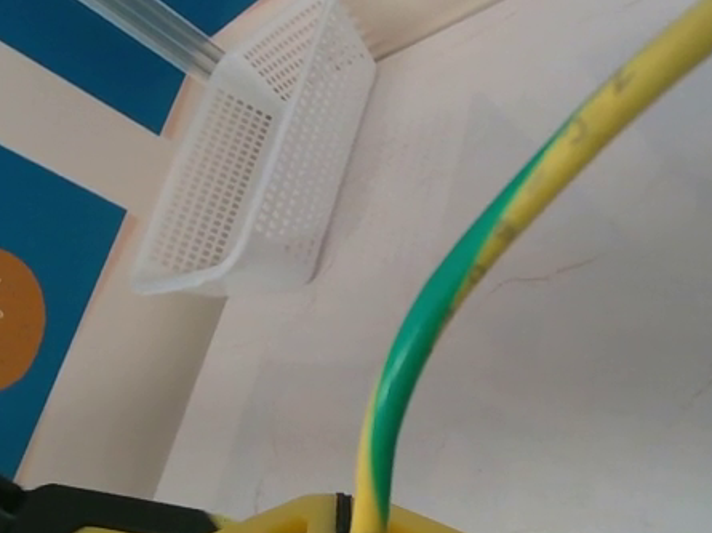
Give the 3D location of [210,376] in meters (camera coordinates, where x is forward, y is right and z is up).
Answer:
(0.695, -0.163, -0.124)

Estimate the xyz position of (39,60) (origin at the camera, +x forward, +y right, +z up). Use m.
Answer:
(0.717, -0.362, 0.235)

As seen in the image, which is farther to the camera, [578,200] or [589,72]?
[589,72]

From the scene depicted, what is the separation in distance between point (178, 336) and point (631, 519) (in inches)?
23.73

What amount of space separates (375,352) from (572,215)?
0.184 meters

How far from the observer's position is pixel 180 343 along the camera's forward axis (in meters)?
0.783

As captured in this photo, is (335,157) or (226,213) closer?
(335,157)

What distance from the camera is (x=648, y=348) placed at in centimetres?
34.2

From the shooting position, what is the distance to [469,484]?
1.260 feet

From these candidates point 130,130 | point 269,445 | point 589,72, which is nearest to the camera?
point 589,72

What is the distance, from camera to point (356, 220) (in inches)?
24.25

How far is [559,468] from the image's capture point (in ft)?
1.139

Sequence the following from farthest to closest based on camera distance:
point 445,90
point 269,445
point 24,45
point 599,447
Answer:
point 24,45
point 445,90
point 269,445
point 599,447

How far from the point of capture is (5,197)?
26.70 inches

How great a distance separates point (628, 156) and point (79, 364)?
0.605 m

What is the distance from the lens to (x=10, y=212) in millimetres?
680

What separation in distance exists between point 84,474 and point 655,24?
0.704 metres

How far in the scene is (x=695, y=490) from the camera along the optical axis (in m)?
0.293

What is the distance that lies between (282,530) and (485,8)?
24.16 inches

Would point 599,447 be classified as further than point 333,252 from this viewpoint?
No

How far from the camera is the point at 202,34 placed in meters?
0.819

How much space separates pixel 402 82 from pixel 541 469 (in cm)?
44.2

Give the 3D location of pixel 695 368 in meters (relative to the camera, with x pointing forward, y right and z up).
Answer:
(0.319, 0.172, -0.052)
